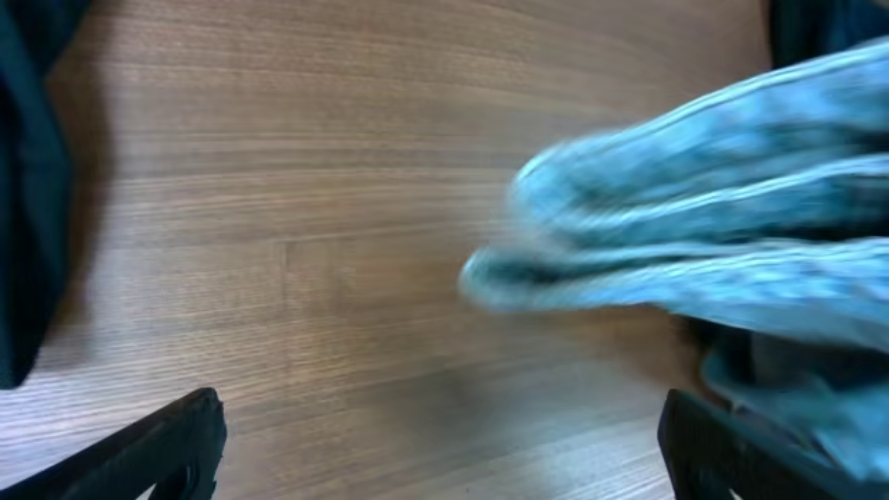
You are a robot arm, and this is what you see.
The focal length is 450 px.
Specify the displacement of the fingertips to the black garment near (38, 21), resolved along the gripper's left-right, up-down and forward-back axes. Give it in centimetres. Use a full sentence. -> The fingertips will meet the black garment near (38, 21) after a gripper-frame move of 20 cm to the left, 8 cm up and 17 cm forward.
